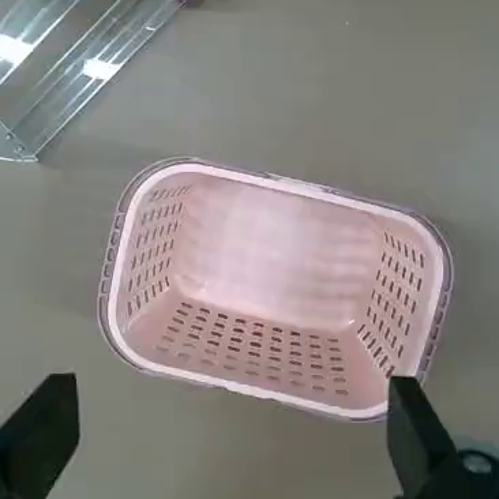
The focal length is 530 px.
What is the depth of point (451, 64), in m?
0.608
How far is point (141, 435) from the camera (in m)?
0.671
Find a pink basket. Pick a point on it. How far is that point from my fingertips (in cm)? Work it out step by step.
Where the fingertips would meet: pixel (236, 383), depth ≈ 15.6 cm
Pink basket: pixel (291, 292), depth ≈ 63.7 cm
Ahead = object depth − fingertip depth = 63.7 − 15.6 = 48.1 cm
Right of the fingertips ≈ 4.1 cm
Down from the fingertips ≈ 4.6 cm
Total distance = √(ahead² + right² + down²) = √(48.1² + 4.1² + 4.6²) = 48.5 cm
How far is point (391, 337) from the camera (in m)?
0.525
